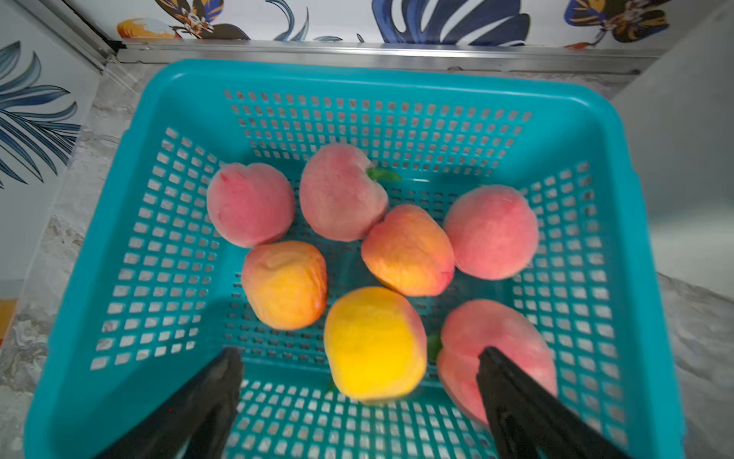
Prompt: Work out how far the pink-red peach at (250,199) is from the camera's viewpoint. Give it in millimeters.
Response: 211mm

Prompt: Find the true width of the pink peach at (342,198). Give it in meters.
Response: 0.060m

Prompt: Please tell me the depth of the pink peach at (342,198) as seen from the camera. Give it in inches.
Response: 7.8in

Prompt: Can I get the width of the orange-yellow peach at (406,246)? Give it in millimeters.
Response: 69mm

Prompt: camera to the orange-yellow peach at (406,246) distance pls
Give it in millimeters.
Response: 194mm

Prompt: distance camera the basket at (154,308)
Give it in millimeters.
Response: 205mm

